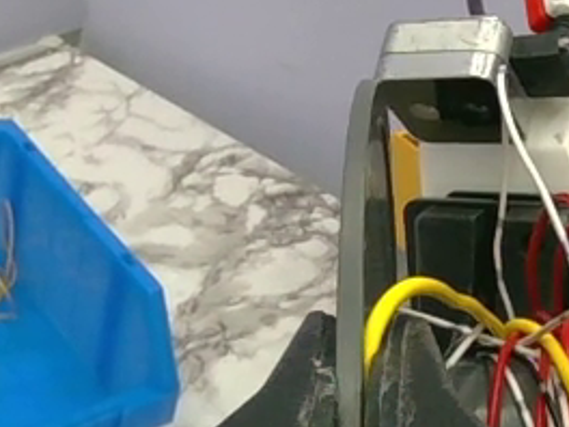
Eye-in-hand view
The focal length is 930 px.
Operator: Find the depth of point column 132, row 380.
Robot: Approx. 24.7 inches
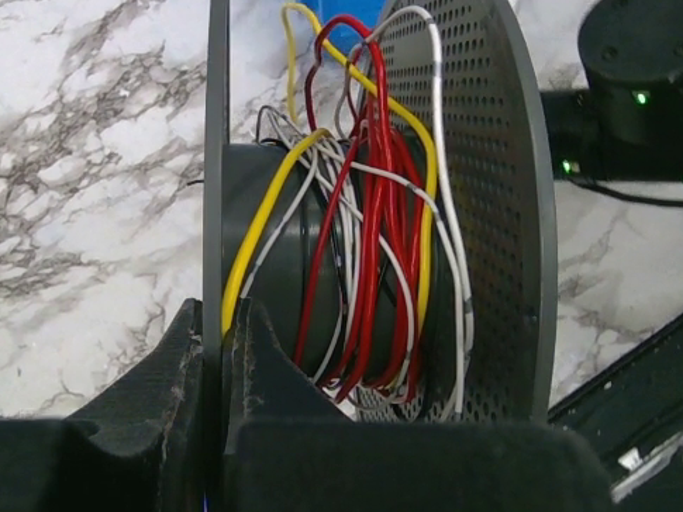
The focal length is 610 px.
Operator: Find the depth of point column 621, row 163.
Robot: Approx. 13.9 inches
